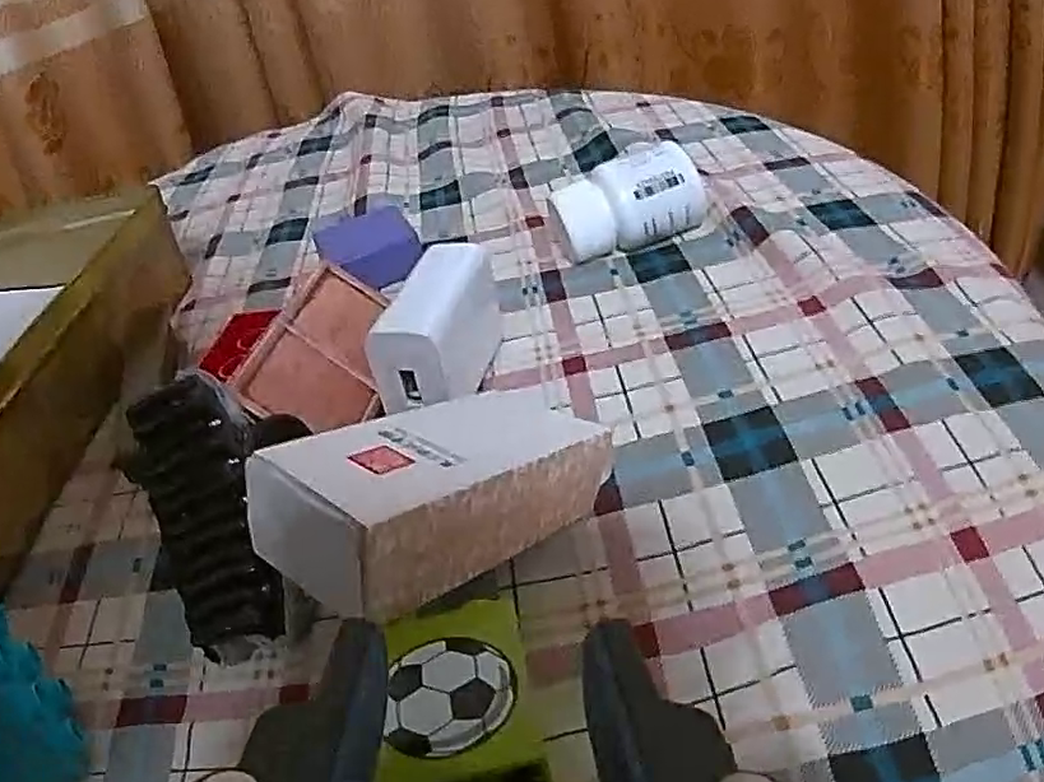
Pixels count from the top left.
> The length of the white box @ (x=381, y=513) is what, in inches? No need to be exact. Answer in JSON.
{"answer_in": 3}
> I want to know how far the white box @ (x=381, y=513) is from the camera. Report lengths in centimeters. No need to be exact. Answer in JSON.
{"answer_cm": 14}
